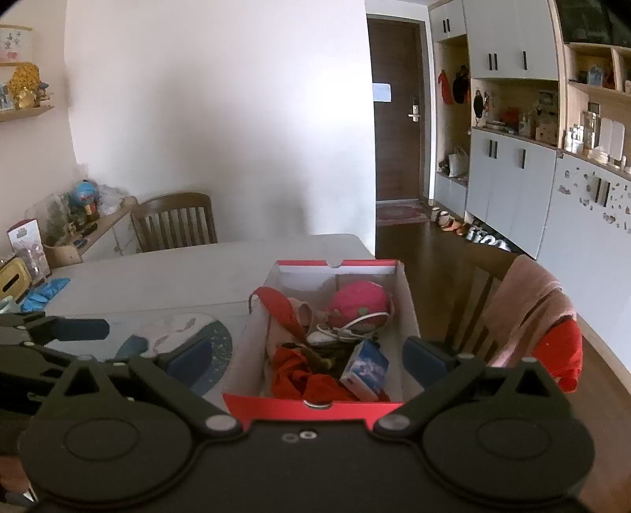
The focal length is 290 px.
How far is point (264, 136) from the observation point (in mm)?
1303

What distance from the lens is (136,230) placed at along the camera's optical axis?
1.32 metres

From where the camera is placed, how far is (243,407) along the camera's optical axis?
276 mm

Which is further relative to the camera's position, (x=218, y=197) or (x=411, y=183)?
(x=411, y=183)

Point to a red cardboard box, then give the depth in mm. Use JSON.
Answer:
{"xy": [312, 411], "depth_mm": 261}

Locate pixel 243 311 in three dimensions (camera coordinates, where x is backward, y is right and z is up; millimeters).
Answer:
(-560, -138, -90)

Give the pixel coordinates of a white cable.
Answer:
[347,330]

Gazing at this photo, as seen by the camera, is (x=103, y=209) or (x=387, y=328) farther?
(x=103, y=209)

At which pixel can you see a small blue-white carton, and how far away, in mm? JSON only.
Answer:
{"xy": [365, 369], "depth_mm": 346}

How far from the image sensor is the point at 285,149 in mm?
1348

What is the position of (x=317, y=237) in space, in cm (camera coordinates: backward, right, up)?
(-82.3, 1.0, 8.0)

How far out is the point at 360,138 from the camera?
4.470 feet

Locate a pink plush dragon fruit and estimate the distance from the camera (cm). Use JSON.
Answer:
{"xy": [361, 298], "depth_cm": 42.7}

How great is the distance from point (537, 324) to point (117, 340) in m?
0.86

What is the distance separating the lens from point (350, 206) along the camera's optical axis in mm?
1542

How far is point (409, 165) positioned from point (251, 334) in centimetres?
321.1

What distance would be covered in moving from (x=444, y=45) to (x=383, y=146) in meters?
1.41

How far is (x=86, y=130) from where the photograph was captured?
108.4 cm

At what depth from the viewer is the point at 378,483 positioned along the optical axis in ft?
0.12

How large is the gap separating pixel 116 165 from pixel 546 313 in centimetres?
180.8

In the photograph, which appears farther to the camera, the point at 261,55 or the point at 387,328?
the point at 261,55
